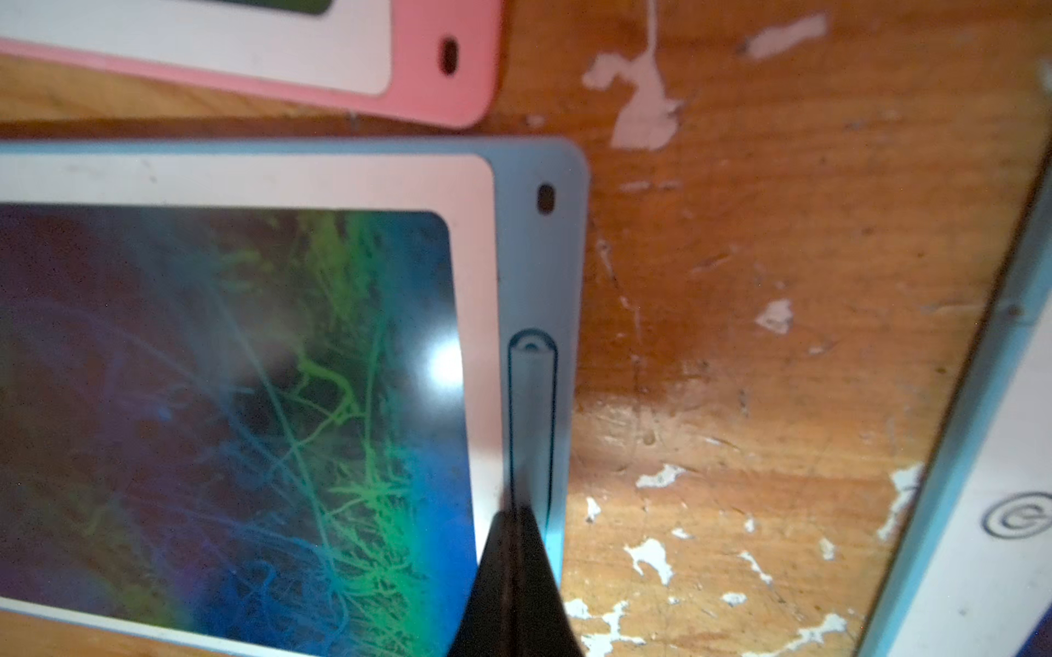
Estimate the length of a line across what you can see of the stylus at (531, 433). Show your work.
Physical size ≈ 1.0 cm
Edges: (509, 433), (554, 433)
Size in the image = 554 - 509 = 45 px
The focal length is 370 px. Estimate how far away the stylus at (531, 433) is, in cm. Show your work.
Depth = focal length * physical size / size in the image = 370 * 1.0 / 45 = 8.2 cm
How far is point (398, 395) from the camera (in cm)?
8.5
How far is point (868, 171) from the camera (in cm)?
6.0
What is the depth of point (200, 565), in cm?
12.8
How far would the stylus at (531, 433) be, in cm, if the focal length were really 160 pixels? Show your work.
Depth = focal length * physical size / size in the image = 160 * 1.0 / 45 = 3.6 cm
